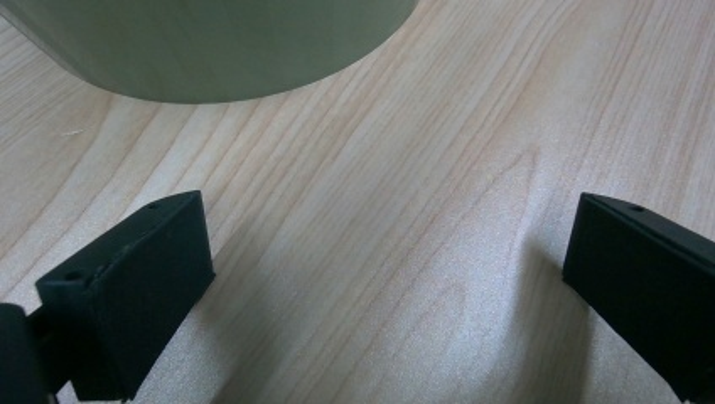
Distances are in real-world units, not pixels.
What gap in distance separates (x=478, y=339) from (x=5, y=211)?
0.133m

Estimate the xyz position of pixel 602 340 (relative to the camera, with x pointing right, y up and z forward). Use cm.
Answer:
(6.1, -3.4, 9.0)

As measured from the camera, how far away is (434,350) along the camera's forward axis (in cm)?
8.8

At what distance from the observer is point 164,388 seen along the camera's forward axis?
0.278ft

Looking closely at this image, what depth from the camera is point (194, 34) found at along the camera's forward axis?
0.094 meters

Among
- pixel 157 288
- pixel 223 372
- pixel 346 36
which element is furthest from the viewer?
pixel 346 36

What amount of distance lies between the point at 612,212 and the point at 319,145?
0.076 metres

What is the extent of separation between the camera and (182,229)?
73 millimetres

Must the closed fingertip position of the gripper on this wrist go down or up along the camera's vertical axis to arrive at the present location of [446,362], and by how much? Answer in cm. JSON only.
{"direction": "down", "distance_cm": 3.1}

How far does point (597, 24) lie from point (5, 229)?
0.203m

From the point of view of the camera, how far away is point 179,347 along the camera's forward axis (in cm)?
8.8

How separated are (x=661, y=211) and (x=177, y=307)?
127mm

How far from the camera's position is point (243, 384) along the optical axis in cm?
8.5

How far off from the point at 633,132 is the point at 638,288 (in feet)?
0.229

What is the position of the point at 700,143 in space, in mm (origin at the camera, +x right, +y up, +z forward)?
(106, 18, 113)

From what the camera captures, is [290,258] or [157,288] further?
[290,258]

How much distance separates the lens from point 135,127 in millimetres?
114

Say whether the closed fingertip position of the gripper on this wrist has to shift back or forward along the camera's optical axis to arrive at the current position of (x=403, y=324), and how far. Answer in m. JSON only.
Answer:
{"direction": "back", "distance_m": 0.023}

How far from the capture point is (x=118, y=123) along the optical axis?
4.51 inches

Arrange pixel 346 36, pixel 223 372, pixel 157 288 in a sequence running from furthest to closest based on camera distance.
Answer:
pixel 346 36 → pixel 223 372 → pixel 157 288

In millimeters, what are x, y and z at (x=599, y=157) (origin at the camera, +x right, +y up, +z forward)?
(74, 14, 111)

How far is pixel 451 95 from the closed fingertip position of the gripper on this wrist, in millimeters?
48

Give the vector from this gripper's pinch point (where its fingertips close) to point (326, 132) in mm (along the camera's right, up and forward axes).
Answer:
(-19, 29, 0)

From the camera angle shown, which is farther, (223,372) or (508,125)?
(508,125)

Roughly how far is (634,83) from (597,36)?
23mm

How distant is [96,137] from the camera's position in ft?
0.370

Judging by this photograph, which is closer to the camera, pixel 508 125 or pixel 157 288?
pixel 157 288
